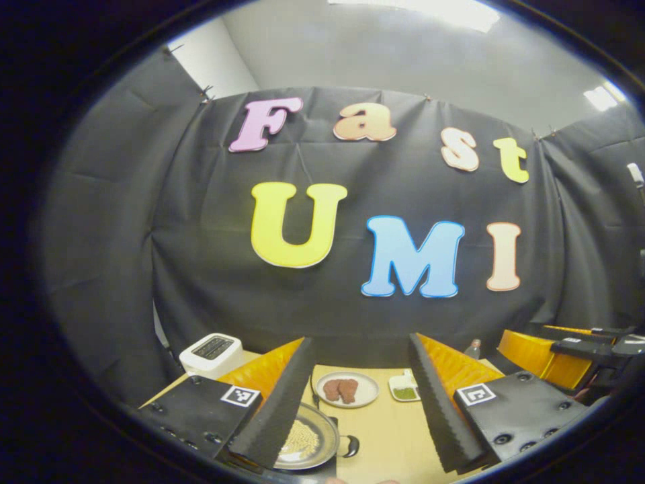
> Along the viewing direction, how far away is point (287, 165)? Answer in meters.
0.782
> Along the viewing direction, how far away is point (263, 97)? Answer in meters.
0.850
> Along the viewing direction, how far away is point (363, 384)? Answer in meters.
0.582
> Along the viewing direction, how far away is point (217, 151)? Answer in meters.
0.816
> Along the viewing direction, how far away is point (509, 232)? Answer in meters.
0.647
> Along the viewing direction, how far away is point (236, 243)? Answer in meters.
0.762
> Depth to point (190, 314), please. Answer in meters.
0.774
